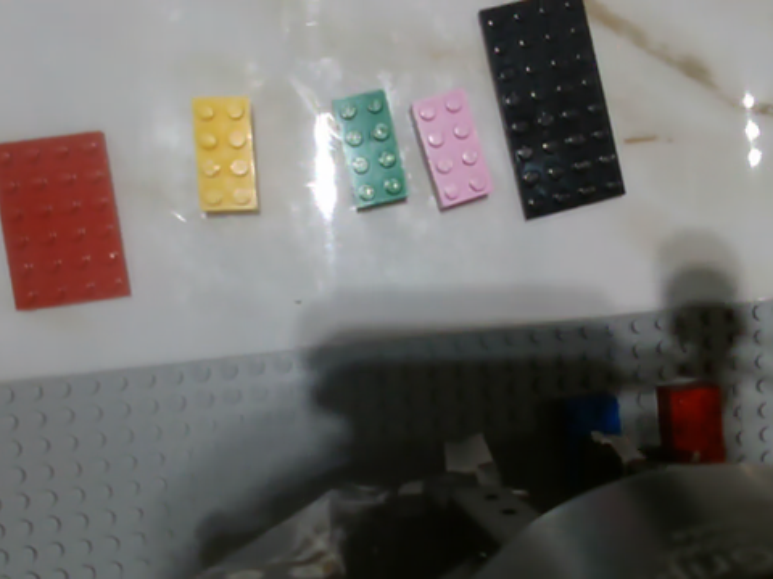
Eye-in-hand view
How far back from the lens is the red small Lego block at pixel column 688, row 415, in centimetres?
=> 22.5 cm, roughly.
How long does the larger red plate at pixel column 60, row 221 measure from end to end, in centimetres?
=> Somewhere around 4.8 cm.
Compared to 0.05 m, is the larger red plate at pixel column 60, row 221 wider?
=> no
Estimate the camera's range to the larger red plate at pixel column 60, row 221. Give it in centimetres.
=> 21.1 cm or so.
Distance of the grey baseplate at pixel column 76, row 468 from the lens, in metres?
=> Its depth is about 0.216 m.
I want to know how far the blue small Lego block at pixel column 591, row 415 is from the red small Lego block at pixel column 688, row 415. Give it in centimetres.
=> ~3.0 cm
